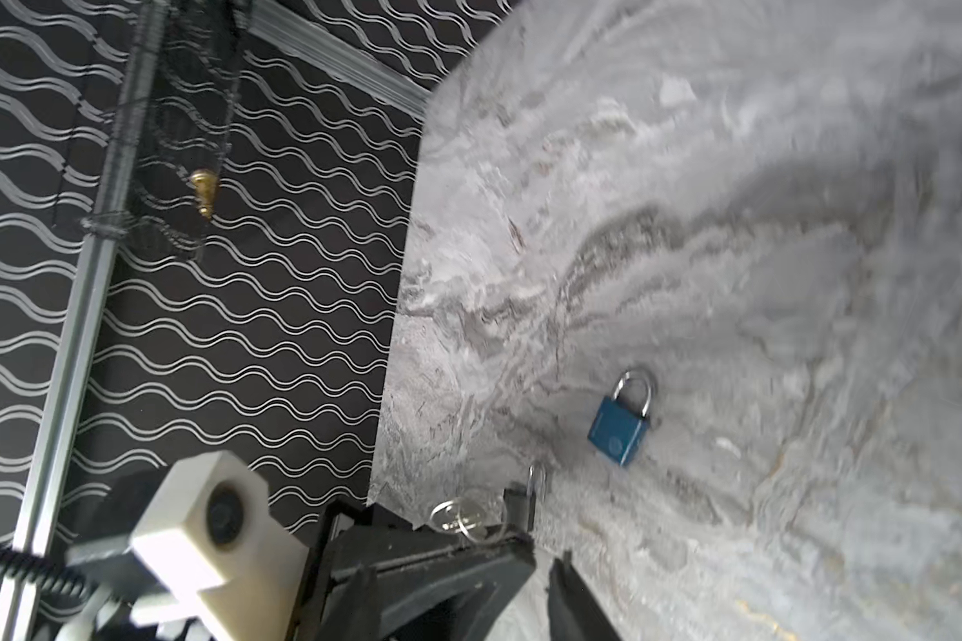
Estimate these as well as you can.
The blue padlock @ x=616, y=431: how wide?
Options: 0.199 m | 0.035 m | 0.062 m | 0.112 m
0.035 m
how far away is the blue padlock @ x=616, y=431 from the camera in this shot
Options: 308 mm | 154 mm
308 mm
